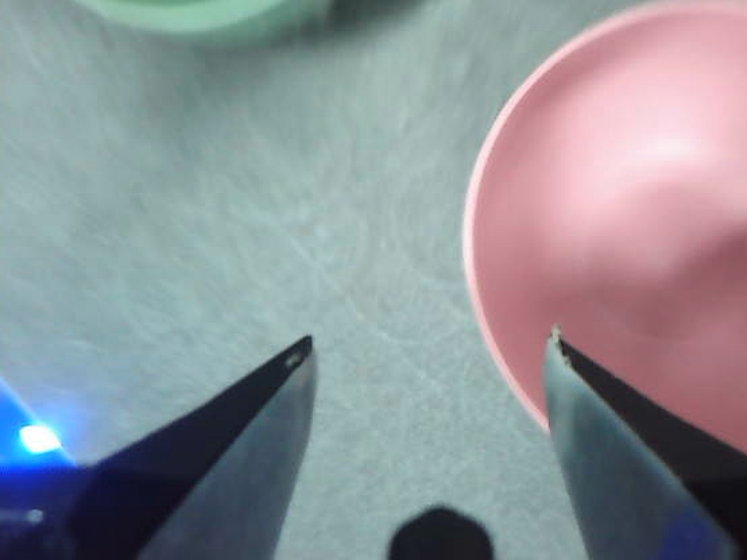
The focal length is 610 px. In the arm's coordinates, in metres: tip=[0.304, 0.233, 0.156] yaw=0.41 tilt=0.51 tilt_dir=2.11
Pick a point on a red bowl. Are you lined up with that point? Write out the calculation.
Red bowl: pixel (677, 208)
Spot straight below the gripper: (449, 333)
Offset right in the picture ≈ 0.093 m
Offset up in the picture ≈ 0.053 m
Picture right, in the arm's axes = (cos(yaw), sin(yaw)) = (cos(0.41), sin(0.41)) = (0.917, 0.399)
Picture up, in the arm's axes = (-sin(yaw), cos(yaw)) = (-0.399, 0.917)
Move = offset right · picture right + offset up · picture up = 0.093 · (0.917, 0.399) + 0.053 · (-0.399, 0.917) = (0.064, 0.086) m
Goal = tip + move = (0.304, 0.233) + (0.064, 0.086) = (0.368, 0.319) m
Distance to move = √(0.064² + 0.086²) = 0.107 m
Lined up (within 0.02 m)? 0.107 ≥ 0.02, so no
